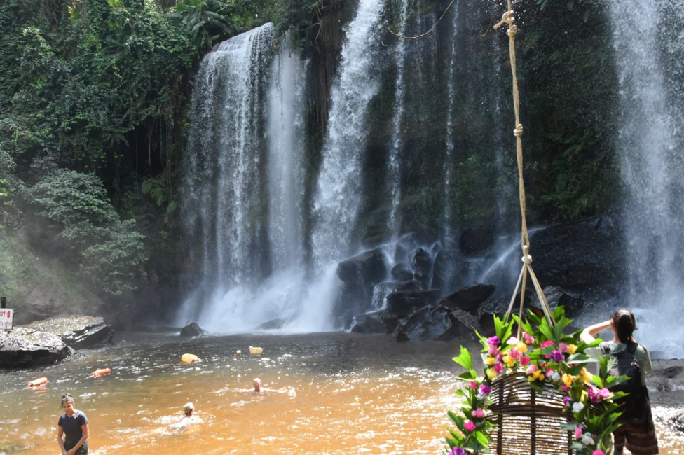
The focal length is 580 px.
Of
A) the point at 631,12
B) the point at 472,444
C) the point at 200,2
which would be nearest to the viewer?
the point at 472,444

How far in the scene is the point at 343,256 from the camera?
19.6 metres

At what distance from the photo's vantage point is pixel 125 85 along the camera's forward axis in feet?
76.3

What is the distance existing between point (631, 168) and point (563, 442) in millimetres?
12962

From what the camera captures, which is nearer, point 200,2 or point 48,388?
point 48,388

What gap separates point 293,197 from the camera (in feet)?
69.7

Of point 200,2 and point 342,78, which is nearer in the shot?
point 342,78

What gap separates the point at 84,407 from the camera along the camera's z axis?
8.62m

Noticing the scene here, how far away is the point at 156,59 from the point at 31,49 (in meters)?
5.00

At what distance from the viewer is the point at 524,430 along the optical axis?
12.8 ft

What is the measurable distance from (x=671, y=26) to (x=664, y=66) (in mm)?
946

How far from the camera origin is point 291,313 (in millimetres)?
19070

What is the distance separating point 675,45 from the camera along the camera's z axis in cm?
1406

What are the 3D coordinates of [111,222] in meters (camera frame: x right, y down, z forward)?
(-7.99, -0.18, 19.95)

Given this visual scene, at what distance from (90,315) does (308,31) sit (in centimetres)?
1233

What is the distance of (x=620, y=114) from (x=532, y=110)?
2613mm

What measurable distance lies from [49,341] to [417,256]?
10.1m

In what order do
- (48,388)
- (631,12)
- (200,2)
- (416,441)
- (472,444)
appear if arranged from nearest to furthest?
(472,444), (416,441), (48,388), (631,12), (200,2)

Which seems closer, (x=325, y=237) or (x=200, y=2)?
(x=325, y=237)

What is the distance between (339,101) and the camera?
793 inches

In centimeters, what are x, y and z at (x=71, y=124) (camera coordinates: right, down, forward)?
(-1037, -393, 2202)

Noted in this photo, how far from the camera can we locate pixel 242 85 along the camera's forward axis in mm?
21957

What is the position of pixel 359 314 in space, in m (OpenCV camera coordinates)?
(0.50, 2.55, 16.84)
